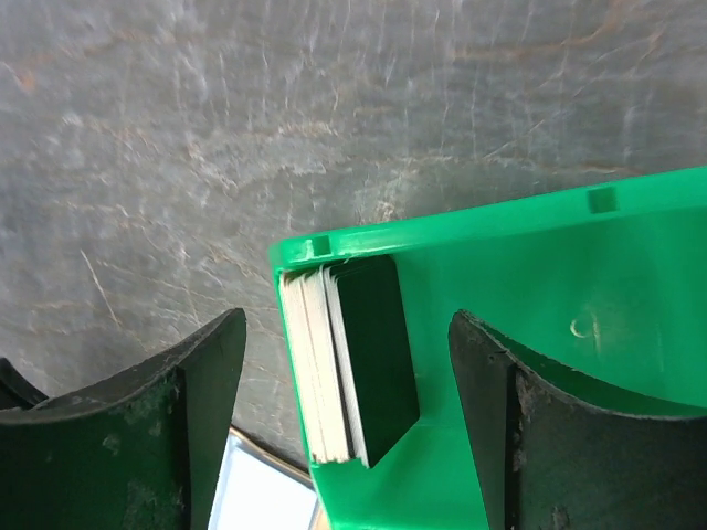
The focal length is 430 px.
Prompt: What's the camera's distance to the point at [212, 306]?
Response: That's 28.2 centimetres.

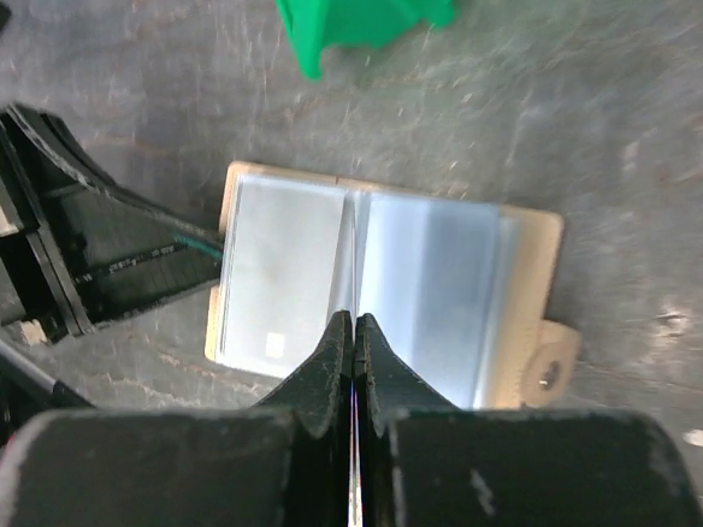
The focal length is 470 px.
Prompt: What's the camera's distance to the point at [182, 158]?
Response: That's 27.1 centimetres.

